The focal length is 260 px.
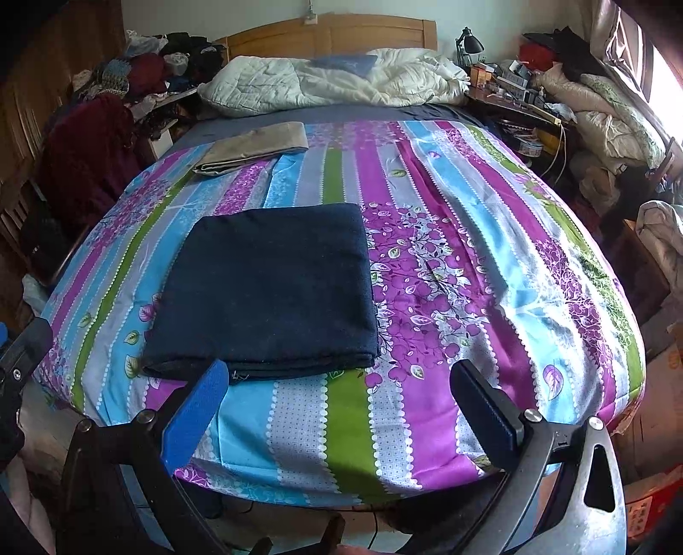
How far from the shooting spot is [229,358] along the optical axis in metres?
0.25

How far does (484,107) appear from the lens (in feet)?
2.97

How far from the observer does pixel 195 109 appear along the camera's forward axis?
107.8 cm

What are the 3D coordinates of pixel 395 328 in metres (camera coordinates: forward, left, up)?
(0.308, -0.067, -0.056)

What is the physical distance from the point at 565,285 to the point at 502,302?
0.15m

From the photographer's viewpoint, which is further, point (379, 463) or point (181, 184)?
point (181, 184)

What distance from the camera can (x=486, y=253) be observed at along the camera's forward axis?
36.8cm

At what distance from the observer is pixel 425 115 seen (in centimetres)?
87.2

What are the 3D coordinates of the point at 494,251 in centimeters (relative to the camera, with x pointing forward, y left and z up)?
(37.0, -25.0, 5.0)

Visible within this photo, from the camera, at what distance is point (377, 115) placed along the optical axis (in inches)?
34.32

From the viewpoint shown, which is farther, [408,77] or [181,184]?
[408,77]

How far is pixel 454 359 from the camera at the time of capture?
276 millimetres

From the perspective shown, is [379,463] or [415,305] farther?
[415,305]

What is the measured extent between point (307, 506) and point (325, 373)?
158 millimetres

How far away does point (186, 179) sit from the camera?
0.61 m

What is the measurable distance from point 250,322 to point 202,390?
0.674 ft

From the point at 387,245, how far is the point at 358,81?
102.6 centimetres

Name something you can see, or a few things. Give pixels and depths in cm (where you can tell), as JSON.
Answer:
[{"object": "pants", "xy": [268, 290], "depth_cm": 30.5}, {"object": "desk lamp", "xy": [469, 38]}, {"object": "bedsheet", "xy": [469, 255], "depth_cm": 37.3}]
